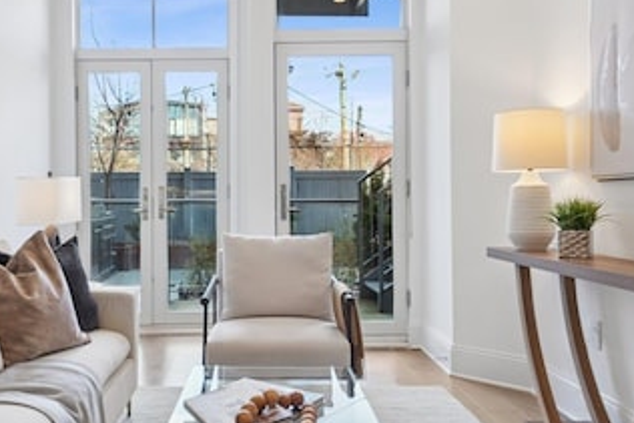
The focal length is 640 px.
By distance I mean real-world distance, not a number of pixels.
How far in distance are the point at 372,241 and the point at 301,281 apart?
1.58 meters

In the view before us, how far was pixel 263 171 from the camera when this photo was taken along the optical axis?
4745 millimetres

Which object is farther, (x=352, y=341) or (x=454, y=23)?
(x=454, y=23)

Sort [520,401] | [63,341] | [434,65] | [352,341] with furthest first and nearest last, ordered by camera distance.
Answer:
1. [434,65]
2. [520,401]
3. [352,341]
4. [63,341]

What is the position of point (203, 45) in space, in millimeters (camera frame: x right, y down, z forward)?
(-945, -1374, 5123)

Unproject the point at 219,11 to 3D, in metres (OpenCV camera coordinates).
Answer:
(-0.82, -1.66, 5.15)

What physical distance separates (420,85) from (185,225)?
2158mm

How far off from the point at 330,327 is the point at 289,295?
0.37 meters

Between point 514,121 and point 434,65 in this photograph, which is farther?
point 434,65

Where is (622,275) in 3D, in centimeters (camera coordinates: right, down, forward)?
(105, 22, 236)

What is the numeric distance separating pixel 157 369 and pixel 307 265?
4.28 feet

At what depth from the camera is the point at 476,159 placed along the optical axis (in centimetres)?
402

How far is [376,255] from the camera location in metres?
5.01

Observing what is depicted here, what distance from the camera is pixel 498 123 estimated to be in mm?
3236

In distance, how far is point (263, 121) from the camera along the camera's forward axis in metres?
4.72

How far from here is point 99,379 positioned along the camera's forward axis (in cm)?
232

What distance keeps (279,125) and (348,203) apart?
2.64ft

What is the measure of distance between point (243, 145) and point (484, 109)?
1844mm

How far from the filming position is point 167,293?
5.19 m

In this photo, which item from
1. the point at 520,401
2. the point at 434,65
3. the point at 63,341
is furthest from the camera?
the point at 434,65

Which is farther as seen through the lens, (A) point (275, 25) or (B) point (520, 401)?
(A) point (275, 25)

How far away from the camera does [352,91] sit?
16.1 ft

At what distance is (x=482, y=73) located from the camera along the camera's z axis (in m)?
3.98
